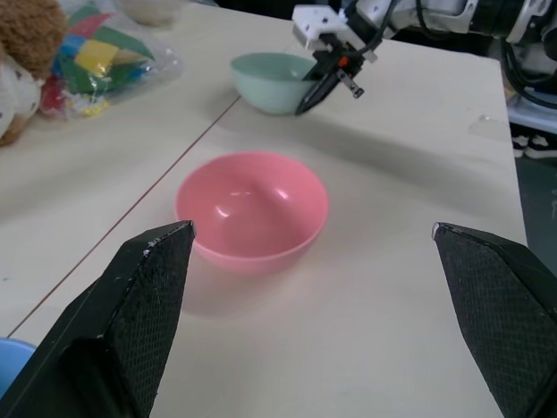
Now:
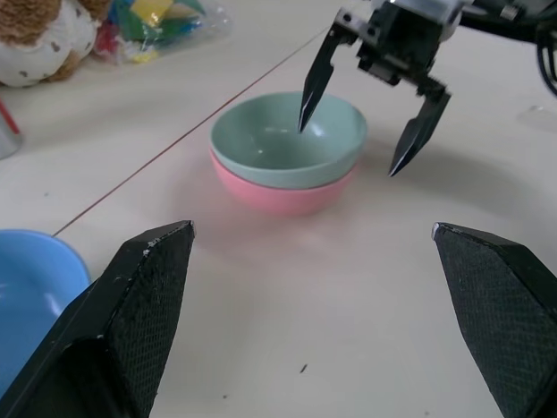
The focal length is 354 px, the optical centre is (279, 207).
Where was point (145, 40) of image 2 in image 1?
[94, 92]
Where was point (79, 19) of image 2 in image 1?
[20, 81]
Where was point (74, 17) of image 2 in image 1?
[15, 80]
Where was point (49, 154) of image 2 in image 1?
[3, 231]
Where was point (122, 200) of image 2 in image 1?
[90, 273]
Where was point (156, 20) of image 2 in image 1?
[103, 70]
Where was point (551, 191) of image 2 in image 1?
[511, 200]
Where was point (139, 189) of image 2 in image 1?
[107, 257]
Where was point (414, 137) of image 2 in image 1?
moved
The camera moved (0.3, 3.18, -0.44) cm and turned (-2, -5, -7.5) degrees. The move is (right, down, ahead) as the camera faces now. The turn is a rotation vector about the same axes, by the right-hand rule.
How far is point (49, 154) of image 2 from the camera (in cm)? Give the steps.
Same point in image 1: (3, 231)
Lens distortion: too large to triangulate
Depth by eye ≈ 34.6 cm
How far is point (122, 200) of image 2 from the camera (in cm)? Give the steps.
Same point in image 1: (90, 273)
Lens distortion: small
Corrected for the turn = (90, 273) rotated by (2, 5, 7.5) degrees = (123, 236)
Disparity in y = 236 - 200 = 36 px
Pixels from centre = 236 - 207 = 29 px
Depth = (focal length · move down - pixels from centre · move ahead) / disparity = (354 · 3.18 - 29 · (-0.44)) / 36 = (1125.72 - (-12.76)) / 36 = 1138.48 / 36 = 31.6 cm
